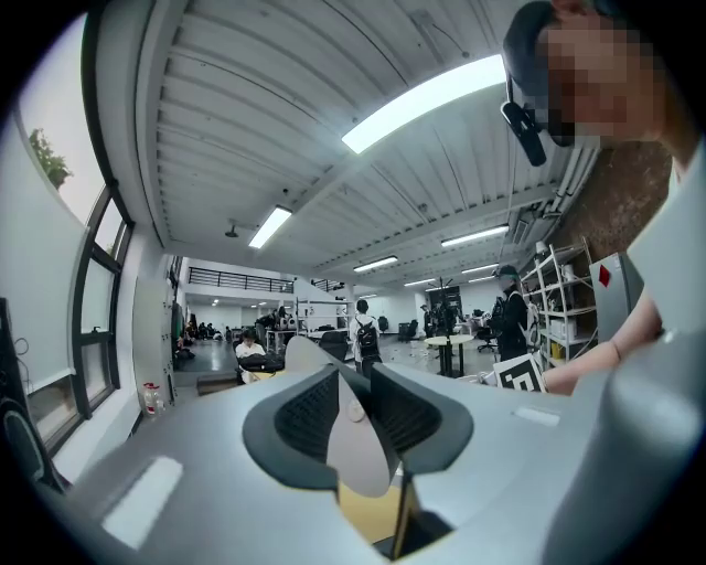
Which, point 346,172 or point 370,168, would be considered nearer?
point 346,172

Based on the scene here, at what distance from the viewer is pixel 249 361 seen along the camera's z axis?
5.356 feet

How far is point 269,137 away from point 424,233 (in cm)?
270.5

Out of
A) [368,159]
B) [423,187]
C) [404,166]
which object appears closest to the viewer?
[368,159]

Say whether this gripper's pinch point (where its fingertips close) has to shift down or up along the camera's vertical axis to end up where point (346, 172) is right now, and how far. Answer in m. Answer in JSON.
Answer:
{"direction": "up", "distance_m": 1.119}

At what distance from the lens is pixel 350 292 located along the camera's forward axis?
462.6 centimetres

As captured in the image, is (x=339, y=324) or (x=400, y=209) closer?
(x=400, y=209)

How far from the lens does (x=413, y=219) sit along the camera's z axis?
2.680 m

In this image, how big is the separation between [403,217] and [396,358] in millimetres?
3699

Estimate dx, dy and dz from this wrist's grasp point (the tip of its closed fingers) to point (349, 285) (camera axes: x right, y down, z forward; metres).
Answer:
(-0.085, 0.028, 4.509)

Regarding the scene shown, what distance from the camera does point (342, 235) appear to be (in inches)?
124.11

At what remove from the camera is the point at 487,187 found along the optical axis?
69.41 inches

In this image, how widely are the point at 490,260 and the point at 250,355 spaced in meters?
5.845

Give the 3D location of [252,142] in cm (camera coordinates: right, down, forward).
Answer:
(-91.8, -128.6, 113.0)

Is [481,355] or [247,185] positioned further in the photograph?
[481,355]

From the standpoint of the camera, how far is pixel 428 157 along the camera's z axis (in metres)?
1.442

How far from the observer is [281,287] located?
492.2 centimetres

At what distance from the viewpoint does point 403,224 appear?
9.323ft

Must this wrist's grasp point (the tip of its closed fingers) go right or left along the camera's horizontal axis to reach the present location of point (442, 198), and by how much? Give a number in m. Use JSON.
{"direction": "right", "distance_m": 1.314}

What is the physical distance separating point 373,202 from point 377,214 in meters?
0.318

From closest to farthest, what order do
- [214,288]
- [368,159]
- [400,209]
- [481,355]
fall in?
[368,159]
[400,209]
[481,355]
[214,288]

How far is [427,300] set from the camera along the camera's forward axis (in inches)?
183.90

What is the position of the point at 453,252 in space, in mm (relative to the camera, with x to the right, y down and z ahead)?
(2651, -786, 3910)

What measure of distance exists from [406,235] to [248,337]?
326.2 cm

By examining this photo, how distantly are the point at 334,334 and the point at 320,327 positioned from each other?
2.023m

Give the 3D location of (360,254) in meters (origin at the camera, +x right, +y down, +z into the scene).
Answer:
(0.191, -0.647, 3.809)

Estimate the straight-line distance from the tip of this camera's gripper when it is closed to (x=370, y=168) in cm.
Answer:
201.2
